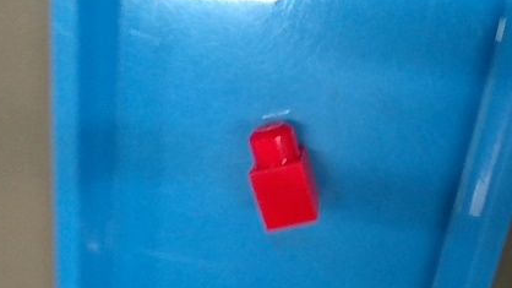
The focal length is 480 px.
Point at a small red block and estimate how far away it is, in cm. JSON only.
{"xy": [283, 181], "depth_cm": 26.1}
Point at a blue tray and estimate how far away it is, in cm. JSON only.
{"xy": [71, 166], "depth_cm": 26.6}
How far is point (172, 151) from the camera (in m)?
0.292
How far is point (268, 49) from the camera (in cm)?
27.2
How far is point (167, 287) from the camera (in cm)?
32.3
